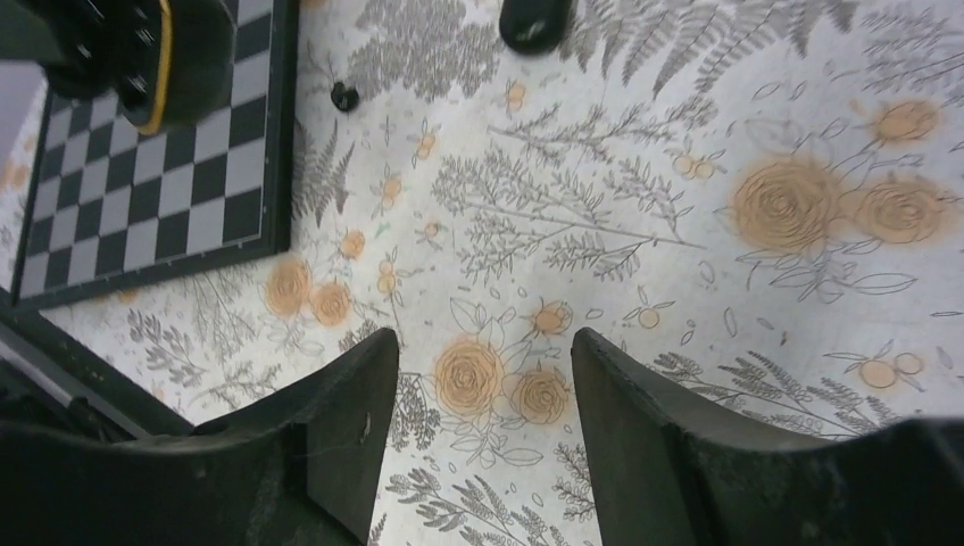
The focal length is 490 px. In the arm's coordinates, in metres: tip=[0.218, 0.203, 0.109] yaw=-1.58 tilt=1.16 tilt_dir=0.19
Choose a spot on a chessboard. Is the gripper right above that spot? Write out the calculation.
Chessboard: pixel (158, 207)
Where the gripper would land: (575, 362)
Error right in the image ≈ -0.308 m
Error up in the image ≈ 0.124 m
Image right, in the arm's axes = (cos(yaw), sin(yaw)) = (cos(-1.58), sin(-1.58)) = (-0.009, -1.000)
Image up, in the arm's axes = (-sin(yaw), cos(yaw)) = (1.000, -0.009)
Move = error right · image right + error up · image up = -0.308 · (-0.009, -1.000) + 0.124 · (1.000, -0.009) = (0.127, 0.307) m
New position = tip + move = (0.218, 0.203) + (0.127, 0.307) = (0.345, 0.510) m
Distance to move = √(0.127² + 0.307²) = 0.332 m
Lined up (within 0.02 m)? 0.332 ≥ 0.02, so no
